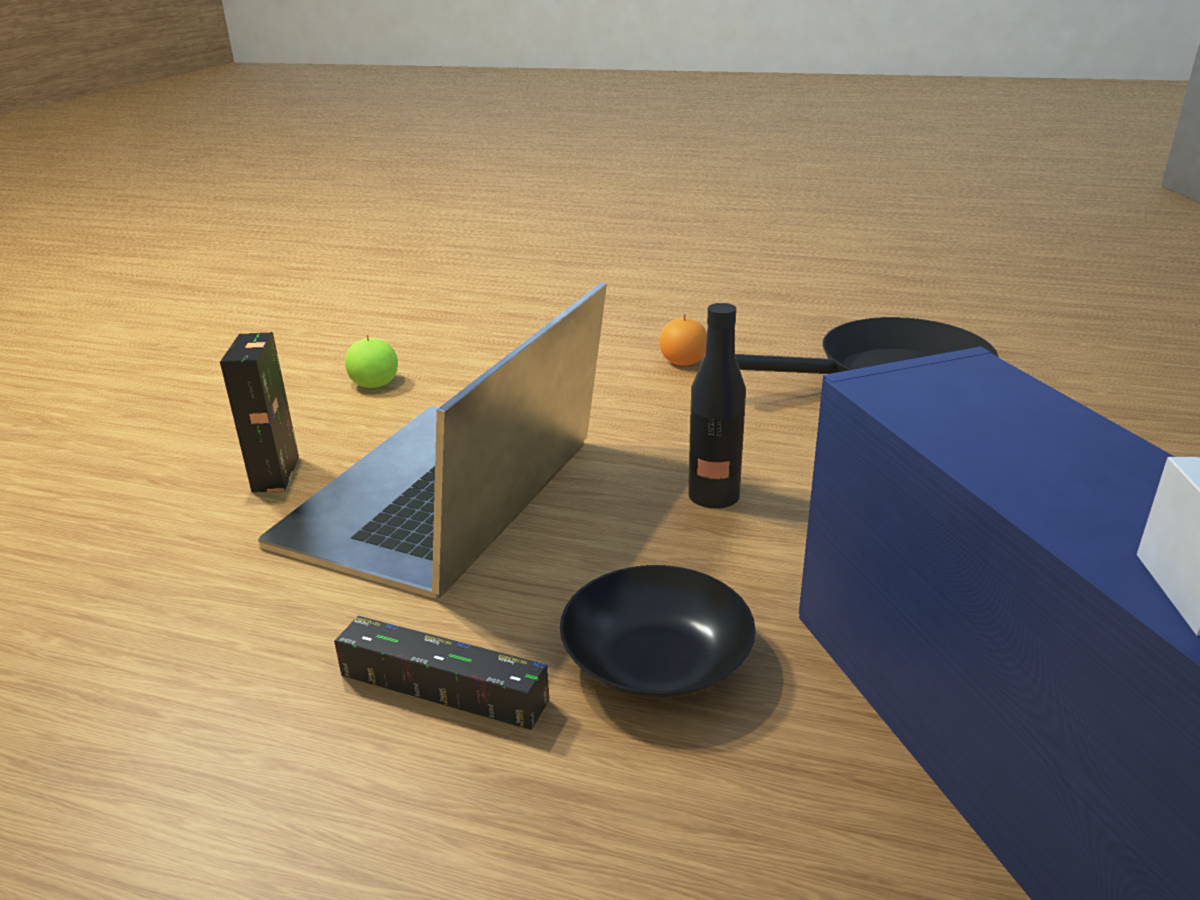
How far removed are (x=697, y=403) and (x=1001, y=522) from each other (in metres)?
0.46

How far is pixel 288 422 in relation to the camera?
3.799 ft

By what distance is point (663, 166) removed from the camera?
2.52 metres

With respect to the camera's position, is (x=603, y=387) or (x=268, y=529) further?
(x=603, y=387)

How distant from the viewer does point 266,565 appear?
99.9 centimetres

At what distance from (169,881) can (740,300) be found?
125.5cm

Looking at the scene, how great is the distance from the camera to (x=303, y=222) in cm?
213.5

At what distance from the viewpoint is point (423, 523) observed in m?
1.04

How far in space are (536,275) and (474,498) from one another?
0.93 meters

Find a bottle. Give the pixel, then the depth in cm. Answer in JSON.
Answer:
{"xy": [717, 416], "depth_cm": 101.5}

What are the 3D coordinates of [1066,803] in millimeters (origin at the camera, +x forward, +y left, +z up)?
(592, -293, -222)

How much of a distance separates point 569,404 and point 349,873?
579 millimetres

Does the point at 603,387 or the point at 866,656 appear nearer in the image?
the point at 866,656

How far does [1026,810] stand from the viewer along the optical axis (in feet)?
2.07

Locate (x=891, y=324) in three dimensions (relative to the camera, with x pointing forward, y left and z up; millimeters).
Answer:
(1441, -446, 192)

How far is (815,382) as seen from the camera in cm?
135.3

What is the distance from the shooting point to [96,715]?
2.674 feet
